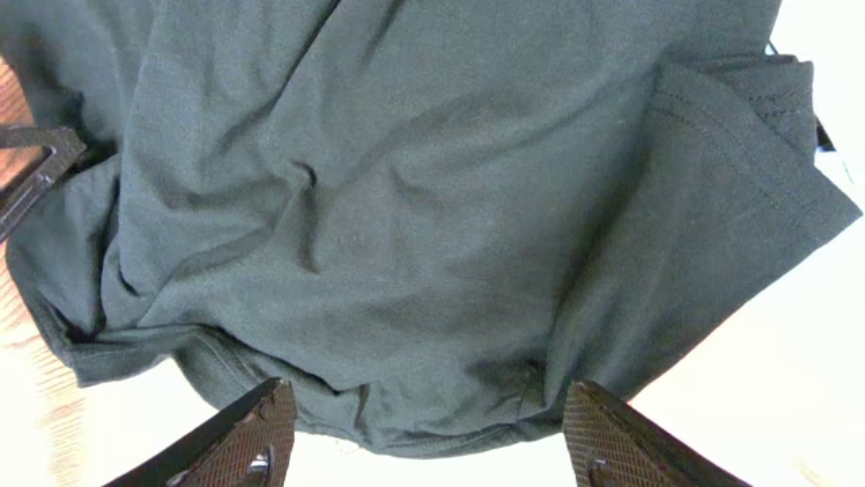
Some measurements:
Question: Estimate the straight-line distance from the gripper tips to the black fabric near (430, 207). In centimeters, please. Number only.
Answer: 14.0

